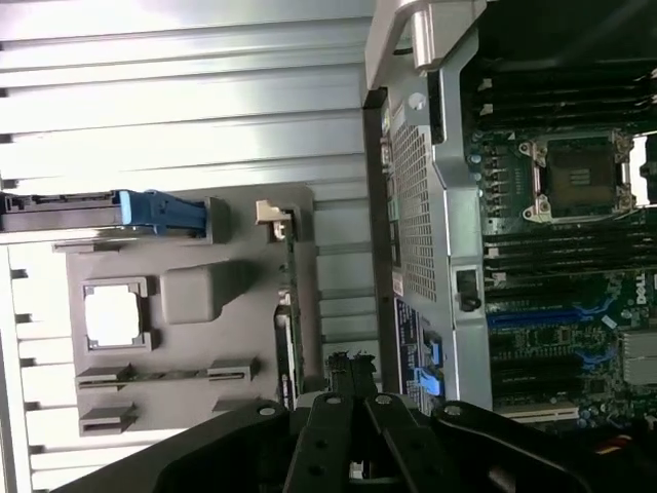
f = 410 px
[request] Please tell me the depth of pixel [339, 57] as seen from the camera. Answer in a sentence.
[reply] The camera sees pixel [339, 57] at a depth of 35.4 centimetres.
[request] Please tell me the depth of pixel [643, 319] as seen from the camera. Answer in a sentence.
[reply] The camera sees pixel [643, 319] at a depth of 34.8 centimetres.
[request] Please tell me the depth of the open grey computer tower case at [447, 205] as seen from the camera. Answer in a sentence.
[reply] The camera sees the open grey computer tower case at [447, 205] at a depth of 19.1 centimetres.
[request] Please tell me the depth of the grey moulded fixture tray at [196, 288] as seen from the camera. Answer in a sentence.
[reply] The camera sees the grey moulded fixture tray at [196, 288] at a depth of 21.4 centimetres.
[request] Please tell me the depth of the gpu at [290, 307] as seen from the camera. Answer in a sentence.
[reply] The camera sees the gpu at [290, 307] at a depth of 29.3 centimetres.
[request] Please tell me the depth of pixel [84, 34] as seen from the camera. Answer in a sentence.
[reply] The camera sees pixel [84, 34] at a depth of 35.4 centimetres.
